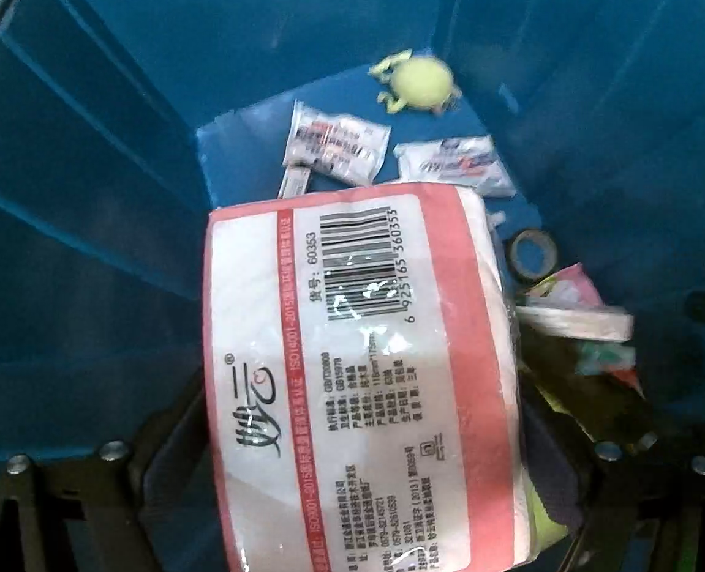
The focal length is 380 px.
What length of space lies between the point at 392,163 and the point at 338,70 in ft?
0.457

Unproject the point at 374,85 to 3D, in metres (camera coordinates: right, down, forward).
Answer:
(0.024, -0.226, 0.381)

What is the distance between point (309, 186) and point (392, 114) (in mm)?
123

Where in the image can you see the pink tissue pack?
[359, 383]

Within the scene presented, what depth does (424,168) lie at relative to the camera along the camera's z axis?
1.166 feet

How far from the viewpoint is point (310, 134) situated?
359mm

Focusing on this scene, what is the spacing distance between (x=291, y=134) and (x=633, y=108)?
12.11 inches

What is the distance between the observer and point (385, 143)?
0.364 metres

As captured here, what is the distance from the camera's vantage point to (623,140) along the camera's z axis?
0.563ft

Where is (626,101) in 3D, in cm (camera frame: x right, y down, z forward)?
(15.6, -10.3, 15.2)

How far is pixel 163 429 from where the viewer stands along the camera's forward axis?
0.257 feet

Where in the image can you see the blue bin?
[71, 199]

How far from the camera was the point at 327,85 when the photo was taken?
0.386m

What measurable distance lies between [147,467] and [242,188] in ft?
1.124

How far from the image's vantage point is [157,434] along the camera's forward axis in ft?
0.250

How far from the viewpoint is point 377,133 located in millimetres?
365
